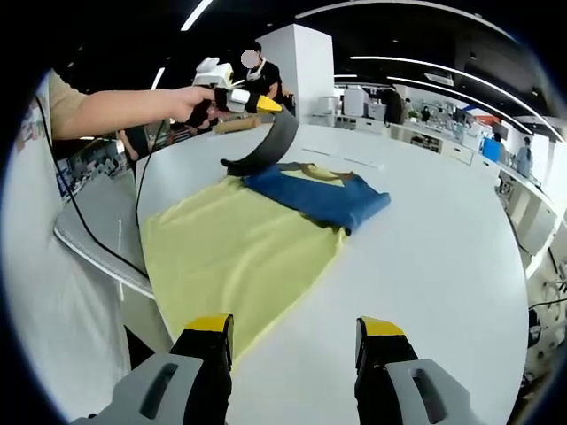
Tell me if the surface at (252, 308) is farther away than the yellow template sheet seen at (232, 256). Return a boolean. False
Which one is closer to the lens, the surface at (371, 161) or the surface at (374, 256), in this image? It's the surface at (374, 256).
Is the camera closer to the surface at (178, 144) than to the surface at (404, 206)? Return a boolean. False
